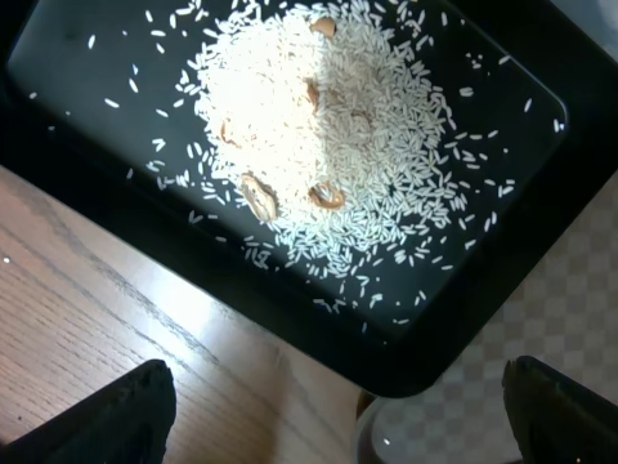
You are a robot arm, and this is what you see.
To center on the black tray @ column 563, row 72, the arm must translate right.
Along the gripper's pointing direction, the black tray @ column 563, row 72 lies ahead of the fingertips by 0.143 m.
